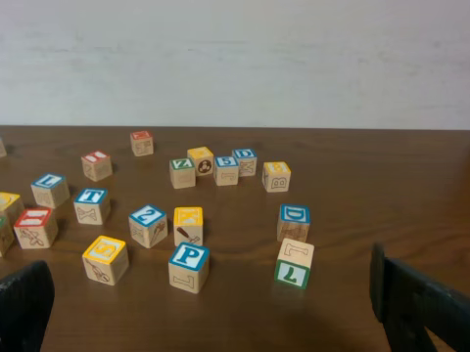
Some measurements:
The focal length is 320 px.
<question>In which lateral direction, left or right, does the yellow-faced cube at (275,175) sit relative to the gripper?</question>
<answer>right</answer>
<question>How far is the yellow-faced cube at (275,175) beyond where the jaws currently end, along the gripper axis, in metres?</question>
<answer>about 0.315 m</answer>
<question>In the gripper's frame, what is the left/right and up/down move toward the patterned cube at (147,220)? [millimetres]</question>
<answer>left by 65 mm, down by 111 mm</answer>
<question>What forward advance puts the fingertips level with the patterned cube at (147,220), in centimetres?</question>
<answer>about 21.1 cm</answer>
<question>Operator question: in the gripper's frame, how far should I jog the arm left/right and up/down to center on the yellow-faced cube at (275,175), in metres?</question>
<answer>right by 0.087 m, down by 0.106 m</answer>
